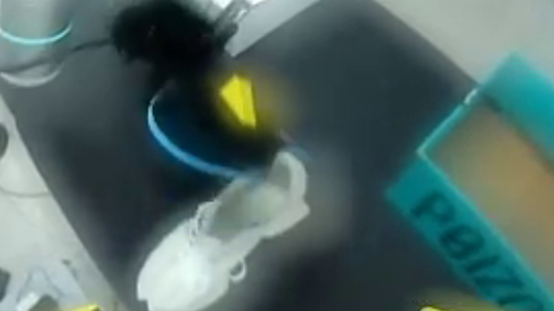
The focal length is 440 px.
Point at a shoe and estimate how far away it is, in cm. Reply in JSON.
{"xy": [190, 270], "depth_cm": 52.9}
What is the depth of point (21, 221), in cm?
138.9
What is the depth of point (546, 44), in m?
1.839
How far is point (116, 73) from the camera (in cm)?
74.2
